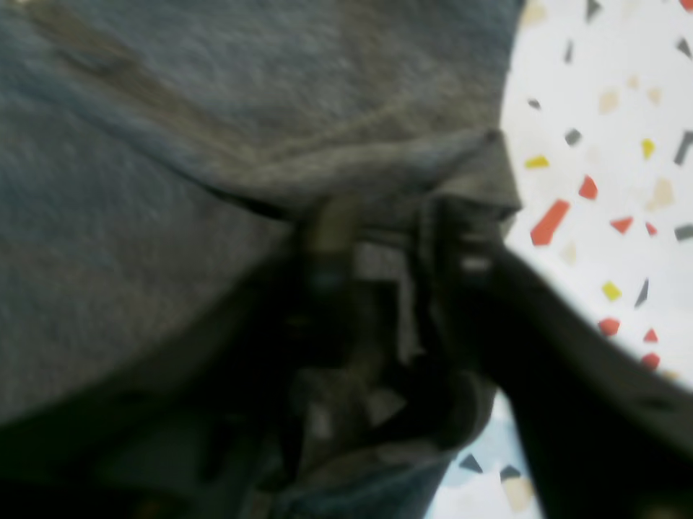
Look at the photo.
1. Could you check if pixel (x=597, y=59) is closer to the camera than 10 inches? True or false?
true
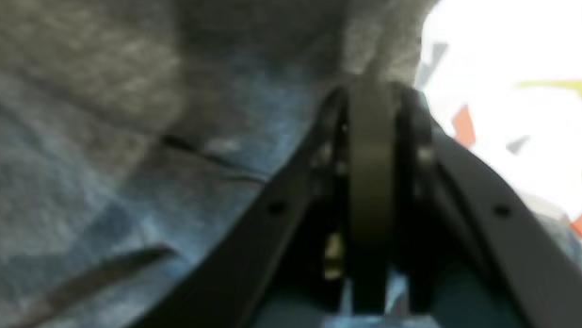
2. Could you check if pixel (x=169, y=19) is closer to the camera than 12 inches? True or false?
true
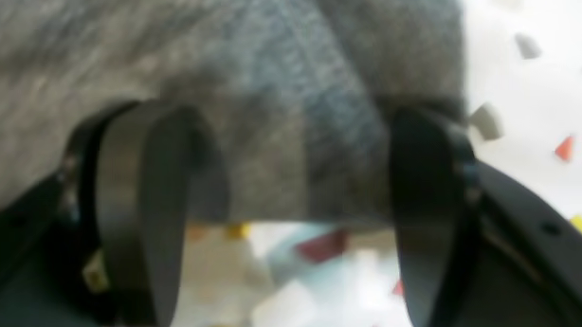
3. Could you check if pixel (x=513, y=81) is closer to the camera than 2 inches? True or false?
false
